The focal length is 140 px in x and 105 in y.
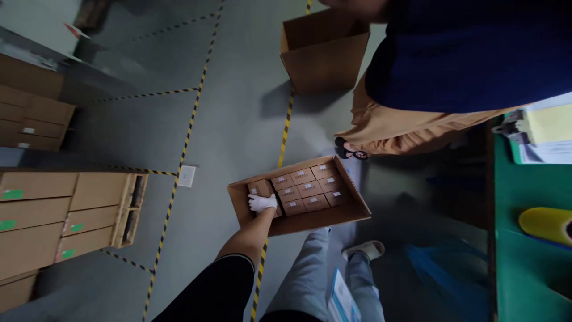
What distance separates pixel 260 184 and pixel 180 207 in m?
1.452

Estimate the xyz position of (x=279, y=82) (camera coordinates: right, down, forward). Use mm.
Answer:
(-81, -1001, 1294)

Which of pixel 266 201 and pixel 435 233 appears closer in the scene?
pixel 266 201

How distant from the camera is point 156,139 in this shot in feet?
6.073

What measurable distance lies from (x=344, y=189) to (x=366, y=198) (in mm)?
485

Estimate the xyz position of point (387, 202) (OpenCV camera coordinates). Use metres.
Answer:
(0.719, 0.375, 1.021)

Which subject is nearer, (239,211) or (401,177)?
(239,211)

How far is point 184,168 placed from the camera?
1.598 metres

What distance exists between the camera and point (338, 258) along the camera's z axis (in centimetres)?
106.8

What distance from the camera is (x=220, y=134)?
1.460 m

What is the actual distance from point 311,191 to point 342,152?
1.608 feet

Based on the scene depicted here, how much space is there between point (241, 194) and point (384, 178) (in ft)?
3.350

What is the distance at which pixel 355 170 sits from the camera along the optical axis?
1.080 m

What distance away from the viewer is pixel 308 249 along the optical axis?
702mm

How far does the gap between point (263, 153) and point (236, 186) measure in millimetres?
684

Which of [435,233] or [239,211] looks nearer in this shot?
[239,211]

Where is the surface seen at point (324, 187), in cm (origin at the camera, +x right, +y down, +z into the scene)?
(18.8, 16.3, 74.6)

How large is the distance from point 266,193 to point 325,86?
1122mm

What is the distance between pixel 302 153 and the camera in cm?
124.6

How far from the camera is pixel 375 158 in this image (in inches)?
42.41

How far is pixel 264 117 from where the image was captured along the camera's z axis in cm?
130.4
